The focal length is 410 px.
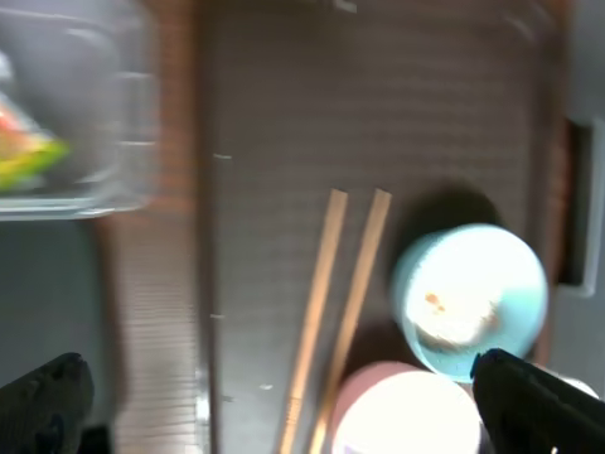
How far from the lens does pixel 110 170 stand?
0.895ft

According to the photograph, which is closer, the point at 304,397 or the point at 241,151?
the point at 241,151

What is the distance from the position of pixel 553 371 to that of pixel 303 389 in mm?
247

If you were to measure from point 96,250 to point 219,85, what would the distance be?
0.478 feet

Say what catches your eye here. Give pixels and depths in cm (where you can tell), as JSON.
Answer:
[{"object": "clear tub", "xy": [112, 114]}, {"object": "chopsticks", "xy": [347, 324], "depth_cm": 33.8}]

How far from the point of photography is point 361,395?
0.994 feet

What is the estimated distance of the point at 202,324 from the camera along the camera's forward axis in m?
0.306

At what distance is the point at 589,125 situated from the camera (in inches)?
14.06

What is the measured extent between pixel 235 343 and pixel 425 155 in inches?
8.43

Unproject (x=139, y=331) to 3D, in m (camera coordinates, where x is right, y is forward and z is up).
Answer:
(-0.121, 0.295, -0.077)

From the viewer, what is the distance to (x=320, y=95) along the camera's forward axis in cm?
31.1

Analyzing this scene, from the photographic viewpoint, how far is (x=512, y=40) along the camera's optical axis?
0.350m

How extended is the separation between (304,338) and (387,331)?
7.3 cm

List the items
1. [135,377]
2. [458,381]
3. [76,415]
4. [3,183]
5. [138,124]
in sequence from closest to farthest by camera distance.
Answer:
1. [76,415]
2. [3,183]
3. [138,124]
4. [135,377]
5. [458,381]

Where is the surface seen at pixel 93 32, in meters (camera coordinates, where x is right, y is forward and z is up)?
(-0.138, 0.261, 0.128)

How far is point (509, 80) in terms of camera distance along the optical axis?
1.161 ft

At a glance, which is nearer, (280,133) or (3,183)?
(3,183)

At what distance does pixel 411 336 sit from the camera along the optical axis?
31.6cm
